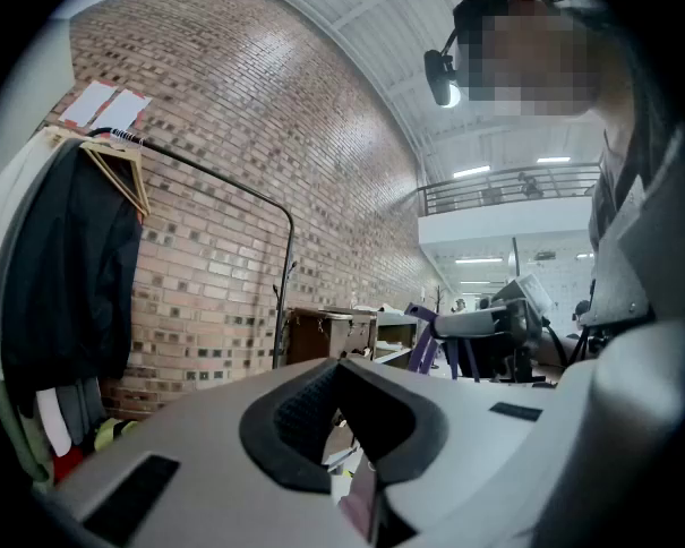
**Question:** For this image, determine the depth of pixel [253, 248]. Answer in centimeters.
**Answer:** 89.6 centimeters

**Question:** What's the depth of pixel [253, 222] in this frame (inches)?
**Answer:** 35.2 inches

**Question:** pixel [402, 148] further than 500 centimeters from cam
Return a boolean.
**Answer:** False

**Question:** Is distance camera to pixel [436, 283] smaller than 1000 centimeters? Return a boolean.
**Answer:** True

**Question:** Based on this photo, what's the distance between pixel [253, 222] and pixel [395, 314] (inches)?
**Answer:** 43.9 inches

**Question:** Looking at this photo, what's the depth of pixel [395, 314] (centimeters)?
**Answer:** 119.0 centimeters

